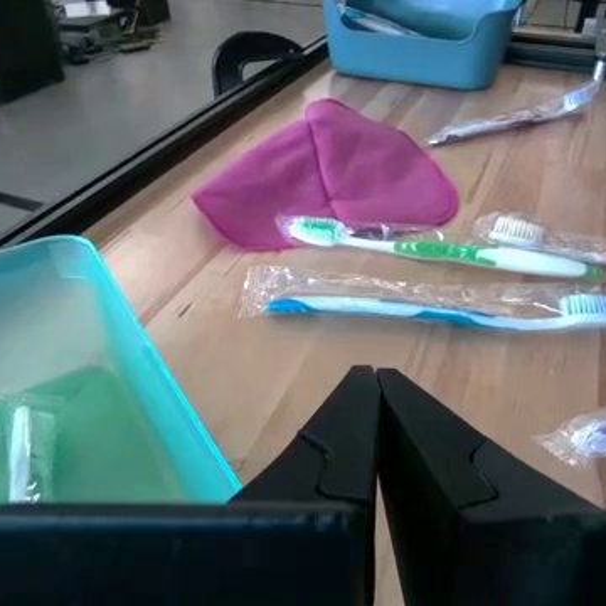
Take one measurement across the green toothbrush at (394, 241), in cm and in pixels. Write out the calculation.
Real size ≈ 19.4 cm
Opposite edges: (283, 226), (601, 271)
Apparent size = √((601 - 283)² + (271 - 226)²) = 321 px
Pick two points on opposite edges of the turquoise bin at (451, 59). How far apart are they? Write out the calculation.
Real size ≈ 18.7 cm
Opposite edges: (329, 44), (507, 44)
Apparent size = 507 - 329 = 178 px
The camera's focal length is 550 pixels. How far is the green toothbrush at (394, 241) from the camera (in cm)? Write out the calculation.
Depth = focal length × real size / apparent size = 550 × 19.4 / 321 = 33.2 cm
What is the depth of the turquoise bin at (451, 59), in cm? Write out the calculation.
Depth = focal length × real size / apparent size = 550 × 18.7 / 178 = 57.8 cm
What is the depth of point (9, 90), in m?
3.213
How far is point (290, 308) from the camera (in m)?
0.293
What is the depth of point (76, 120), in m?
2.990
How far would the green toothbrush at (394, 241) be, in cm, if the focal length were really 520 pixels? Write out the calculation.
Depth = focal length × real size / apparent size = 520 × 19.4 / 321 = 31.4 cm
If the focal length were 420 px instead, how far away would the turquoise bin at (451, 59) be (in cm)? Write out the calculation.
Depth = focal length × real size / apparent size = 420 × 18.7 / 178 = 44.1 cm
